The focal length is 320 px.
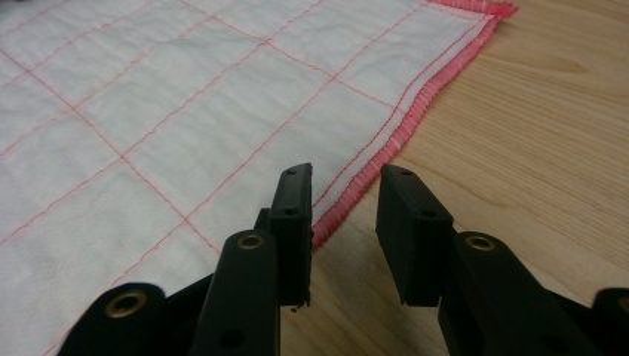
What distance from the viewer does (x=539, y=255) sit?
0.11 m

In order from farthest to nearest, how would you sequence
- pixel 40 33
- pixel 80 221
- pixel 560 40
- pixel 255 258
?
pixel 40 33 → pixel 560 40 → pixel 80 221 → pixel 255 258

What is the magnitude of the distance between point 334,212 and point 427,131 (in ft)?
0.19

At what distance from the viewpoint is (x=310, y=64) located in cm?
16.6

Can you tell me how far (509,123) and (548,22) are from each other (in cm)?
8.3

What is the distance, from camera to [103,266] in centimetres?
11.5

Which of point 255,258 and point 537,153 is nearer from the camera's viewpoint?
point 255,258

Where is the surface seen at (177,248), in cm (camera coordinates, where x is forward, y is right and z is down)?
(11.8, -5.0, 2.6)

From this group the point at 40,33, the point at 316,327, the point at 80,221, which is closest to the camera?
the point at 316,327

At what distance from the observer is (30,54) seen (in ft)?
0.60

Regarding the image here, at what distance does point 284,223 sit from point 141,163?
0.314 feet

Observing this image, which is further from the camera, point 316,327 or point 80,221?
point 80,221

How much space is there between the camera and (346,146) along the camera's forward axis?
0.453 feet

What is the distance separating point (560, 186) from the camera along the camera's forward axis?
0.407 ft

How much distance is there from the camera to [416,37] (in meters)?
0.17

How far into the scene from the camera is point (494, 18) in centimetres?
17.5

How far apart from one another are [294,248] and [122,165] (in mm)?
104

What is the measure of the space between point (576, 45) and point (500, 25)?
3.8 centimetres

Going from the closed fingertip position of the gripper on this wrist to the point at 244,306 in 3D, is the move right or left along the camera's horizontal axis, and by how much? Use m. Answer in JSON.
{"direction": "left", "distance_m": 0.020}

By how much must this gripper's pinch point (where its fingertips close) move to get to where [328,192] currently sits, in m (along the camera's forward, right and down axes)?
(0.015, -0.003, -0.001)

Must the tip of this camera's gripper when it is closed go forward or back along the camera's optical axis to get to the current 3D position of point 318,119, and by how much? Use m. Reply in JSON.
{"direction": "forward", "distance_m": 0.034}

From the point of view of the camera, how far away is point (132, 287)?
62 mm

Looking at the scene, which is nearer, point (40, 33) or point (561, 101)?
point (561, 101)

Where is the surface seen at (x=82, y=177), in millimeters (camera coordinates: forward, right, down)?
(136, -99, 0)

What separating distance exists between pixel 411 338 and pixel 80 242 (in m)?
0.12

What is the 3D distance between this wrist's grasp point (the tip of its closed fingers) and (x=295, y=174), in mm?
26

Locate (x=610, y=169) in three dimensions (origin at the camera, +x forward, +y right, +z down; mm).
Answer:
(127, 117, -3)
